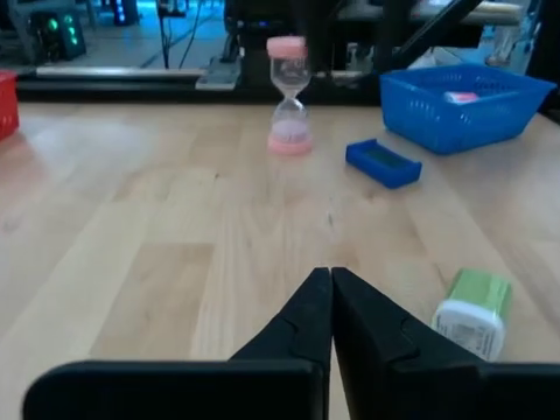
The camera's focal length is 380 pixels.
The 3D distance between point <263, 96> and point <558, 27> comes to 35.4 centimetres.
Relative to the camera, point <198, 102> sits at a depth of 48.2 centimetres.
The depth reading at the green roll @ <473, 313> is 16.2 centimetres.
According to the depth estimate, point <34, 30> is 350.0 centimetres from the camera.
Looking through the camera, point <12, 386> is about 16.7 centimetres away.
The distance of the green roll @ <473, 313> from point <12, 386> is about 20.5 centimetres.
